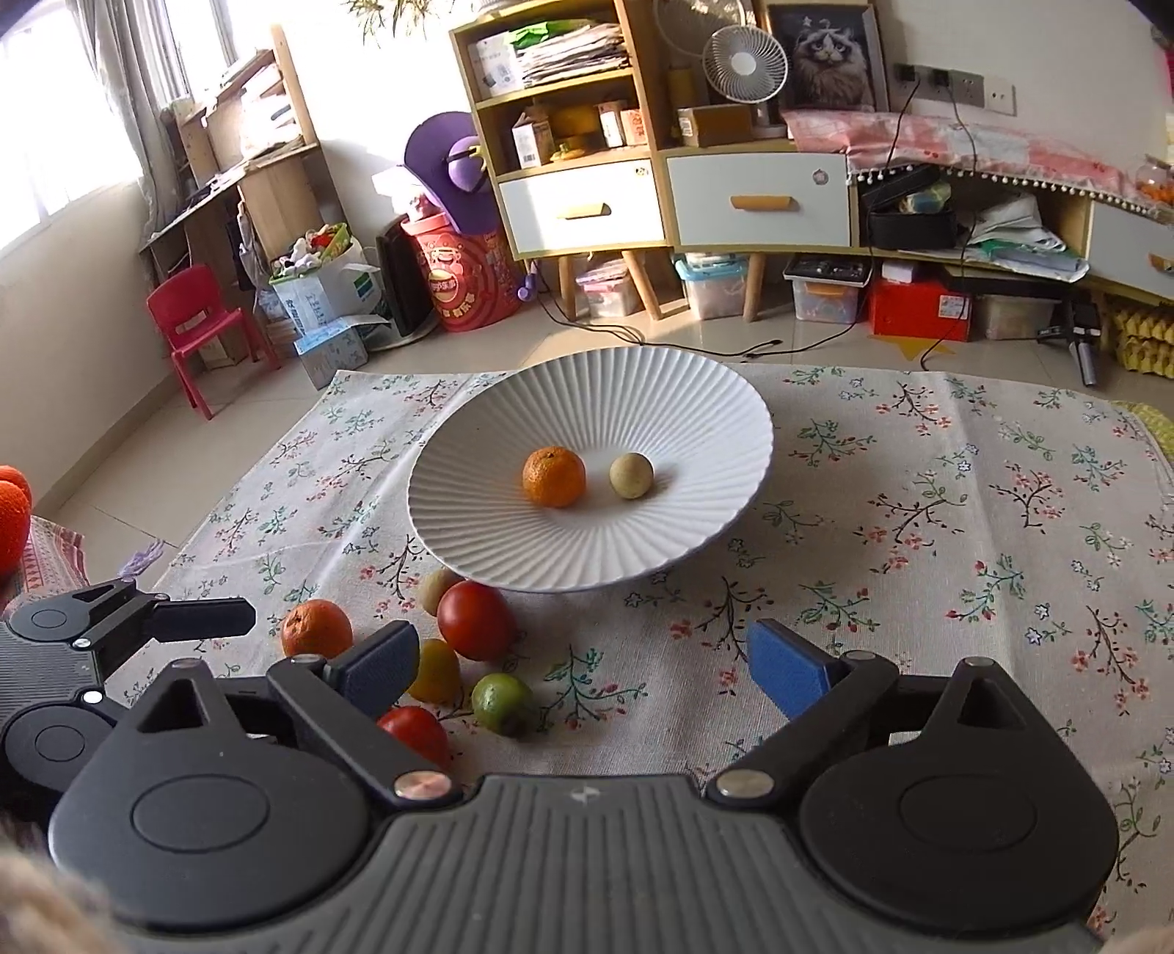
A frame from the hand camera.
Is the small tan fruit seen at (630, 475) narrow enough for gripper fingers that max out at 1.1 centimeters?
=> nope
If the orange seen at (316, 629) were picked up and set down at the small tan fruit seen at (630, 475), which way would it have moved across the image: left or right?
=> right
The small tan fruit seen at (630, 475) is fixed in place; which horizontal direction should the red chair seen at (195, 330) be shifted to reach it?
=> right
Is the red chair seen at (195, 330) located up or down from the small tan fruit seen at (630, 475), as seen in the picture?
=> up
